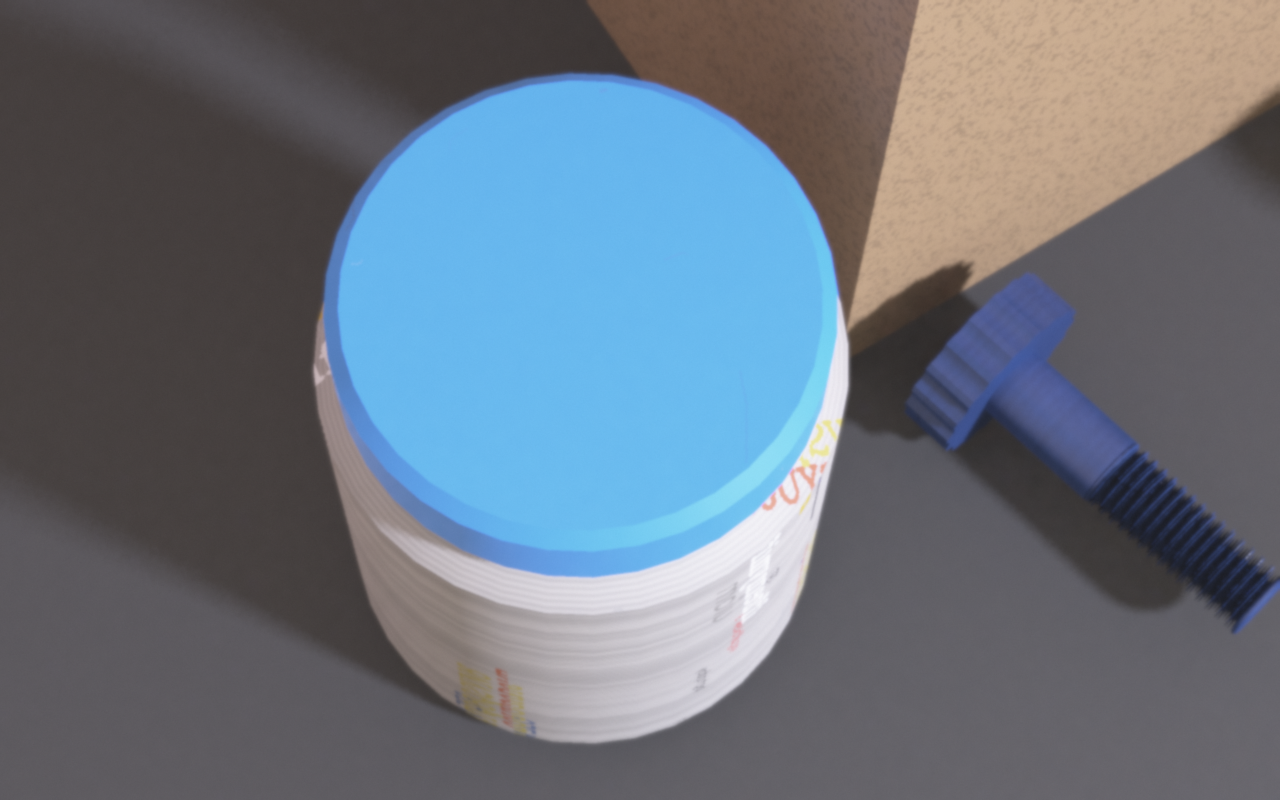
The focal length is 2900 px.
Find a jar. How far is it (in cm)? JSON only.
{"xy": [581, 402], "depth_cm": 35.2}
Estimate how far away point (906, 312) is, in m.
0.453
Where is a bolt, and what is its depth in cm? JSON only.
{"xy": [1078, 442], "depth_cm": 43.1}
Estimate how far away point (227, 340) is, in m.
0.456
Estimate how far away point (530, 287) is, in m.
0.357
